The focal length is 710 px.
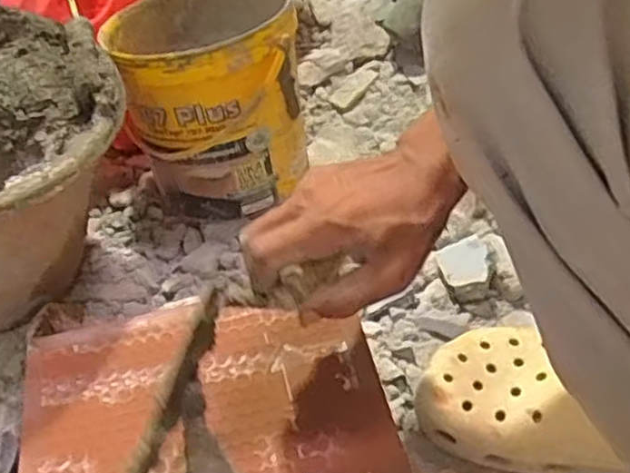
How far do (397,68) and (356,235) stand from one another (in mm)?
483

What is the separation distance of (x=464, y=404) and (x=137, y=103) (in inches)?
14.36

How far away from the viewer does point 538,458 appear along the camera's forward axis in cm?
53.5

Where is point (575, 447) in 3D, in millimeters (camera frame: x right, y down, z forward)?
(177, 143, 527)

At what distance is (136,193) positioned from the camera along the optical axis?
74.8 cm

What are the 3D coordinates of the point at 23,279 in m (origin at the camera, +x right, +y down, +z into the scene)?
(-0.240, 0.035, 0.569)

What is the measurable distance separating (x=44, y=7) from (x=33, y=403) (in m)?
0.418

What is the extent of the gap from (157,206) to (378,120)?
0.268 metres

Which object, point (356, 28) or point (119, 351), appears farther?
point (356, 28)

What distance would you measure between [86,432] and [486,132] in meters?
0.347

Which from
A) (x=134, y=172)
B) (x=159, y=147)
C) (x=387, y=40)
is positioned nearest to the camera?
(x=159, y=147)

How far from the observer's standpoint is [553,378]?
0.549 meters

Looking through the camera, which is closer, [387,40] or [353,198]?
[353,198]

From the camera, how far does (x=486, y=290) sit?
65.2 cm

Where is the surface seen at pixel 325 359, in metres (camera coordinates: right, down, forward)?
(0.006, 0.086, 0.516)

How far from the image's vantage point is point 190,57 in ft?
1.909

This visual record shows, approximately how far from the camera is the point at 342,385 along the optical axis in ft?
1.650

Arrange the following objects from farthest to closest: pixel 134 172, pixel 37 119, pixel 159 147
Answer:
1. pixel 134 172
2. pixel 159 147
3. pixel 37 119

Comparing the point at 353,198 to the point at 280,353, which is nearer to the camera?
the point at 353,198

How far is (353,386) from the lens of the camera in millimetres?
503

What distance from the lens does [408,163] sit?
44.5 centimetres

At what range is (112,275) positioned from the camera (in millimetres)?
672

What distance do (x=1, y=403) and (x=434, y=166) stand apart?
1.246 ft
